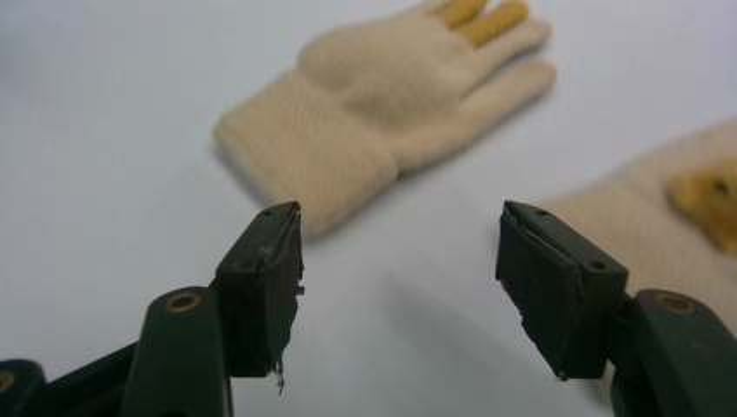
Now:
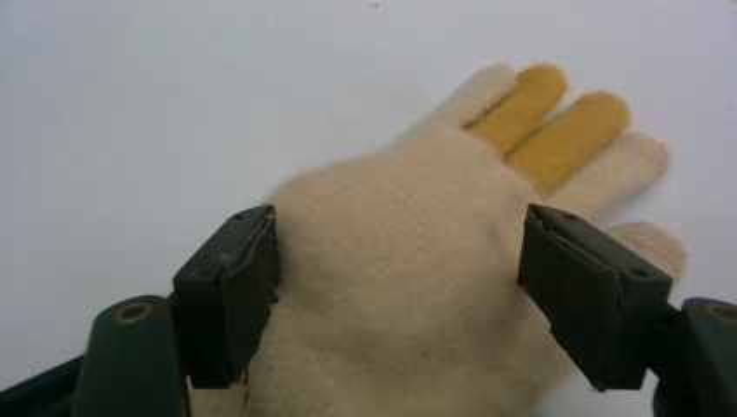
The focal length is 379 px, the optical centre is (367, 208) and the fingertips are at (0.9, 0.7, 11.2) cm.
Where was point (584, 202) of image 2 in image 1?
[500, 49]
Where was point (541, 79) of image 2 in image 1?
out of view
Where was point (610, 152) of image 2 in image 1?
[517, 27]
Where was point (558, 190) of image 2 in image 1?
[484, 44]
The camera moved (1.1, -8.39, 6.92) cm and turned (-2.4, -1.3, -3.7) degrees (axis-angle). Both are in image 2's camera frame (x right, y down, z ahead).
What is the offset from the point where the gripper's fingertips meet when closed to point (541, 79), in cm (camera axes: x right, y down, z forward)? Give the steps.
Same point in image 1: out of view, so can't triangulate
Depth by eye ≈ 14.6 cm
Right of the camera = (x − centre x) × depth / focal length = (541 − 367) × 14.6 / 379 = 6.7 cm
Down from the camera = (y − centre y) × depth / focal length = (79 − 208) × 14.6 / 379 = -5.0 cm
From the fingertips = (right, down, depth) − fingertips = (6.7, -5.0, 14.6) − (0.9, 0.7, 11.2) = (5.8, -5.7, 3.4) cm
Between the fingers? no
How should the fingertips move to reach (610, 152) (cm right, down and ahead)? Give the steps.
Same point in image 1: (517, 27)
Lens distortion: small
With the camera's turn undone = (517, 27) rotated by (2.4, 1.3, 3.7) degrees = (543, 16)
Disparity in y = 16 − 152 = -136 px
Pixels from centre = 16 − 208 = -192 px
Depth = (focal length × move down − pixels from centre × move ahead) / disparity = (379 × (-8.39) − (-192) × 6.92) / (-136) = (-3179.81 − (-1328.64)) / (-136) = -1851.17 / (-136) = 13.6 cm
Right of the camera = (x − centre x) × depth / focal length = (610 − 367) × 13.6 / 379 = 8.7 cm
Down from the camera = (y − centre y) × depth / focal length = (152 − 208) × 13.6 / 379 = -2.0 cm
From the fingertips = (right, down, depth) − fingertips = (8.7, -2.0, 13.6) − (0.9, 0.7, 11.2) = (7.8, -2.7, 2.4) cm
Between the fingers? no
